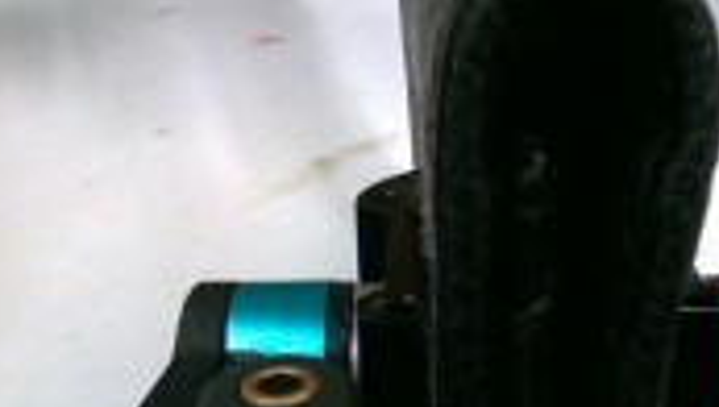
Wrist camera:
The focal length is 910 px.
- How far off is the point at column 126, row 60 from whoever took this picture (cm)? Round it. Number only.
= 40
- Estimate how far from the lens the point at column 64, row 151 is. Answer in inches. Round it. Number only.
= 14
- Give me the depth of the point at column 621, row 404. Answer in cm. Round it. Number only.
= 7
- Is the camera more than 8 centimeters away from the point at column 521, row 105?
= no
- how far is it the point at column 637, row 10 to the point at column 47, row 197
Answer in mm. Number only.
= 308
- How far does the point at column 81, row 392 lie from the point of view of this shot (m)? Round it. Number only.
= 0.27
